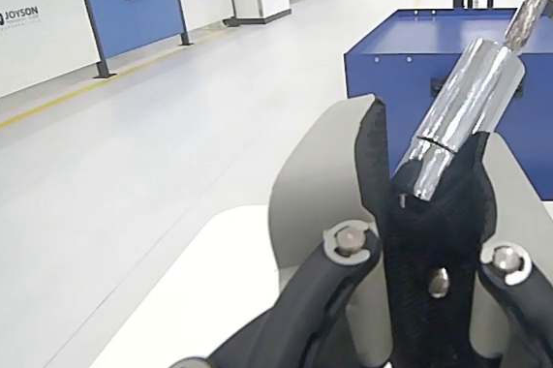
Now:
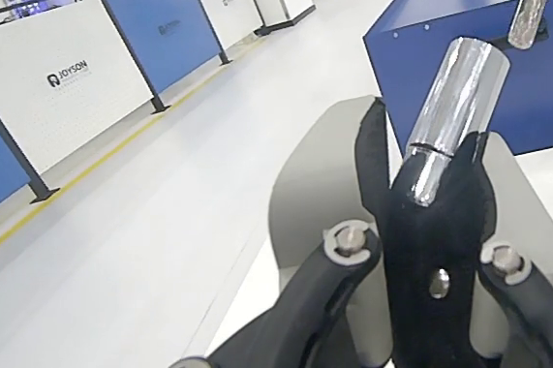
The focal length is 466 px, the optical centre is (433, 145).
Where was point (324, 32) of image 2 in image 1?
[295, 38]
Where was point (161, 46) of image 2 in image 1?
[121, 12]
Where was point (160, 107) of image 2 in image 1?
[104, 73]
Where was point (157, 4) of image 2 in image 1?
out of view
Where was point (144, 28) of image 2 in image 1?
out of view
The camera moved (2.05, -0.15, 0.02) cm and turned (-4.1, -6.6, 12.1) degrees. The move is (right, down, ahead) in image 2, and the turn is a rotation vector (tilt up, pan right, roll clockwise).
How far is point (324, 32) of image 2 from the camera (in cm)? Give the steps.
In image 1: (295, 38)
Lens distortion: small
Corrected for the turn = (295, 38) rotated by (4.1, 6.6, -12.1) degrees = (327, 32)
Shift in x = 327 - 324 = 3 px, too small to triangulate
Estimated depth: about 538.4 cm
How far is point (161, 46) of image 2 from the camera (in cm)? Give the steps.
In image 1: (121, 12)
Lens distortion: too large to triangulate
Estimated depth: about 435.9 cm
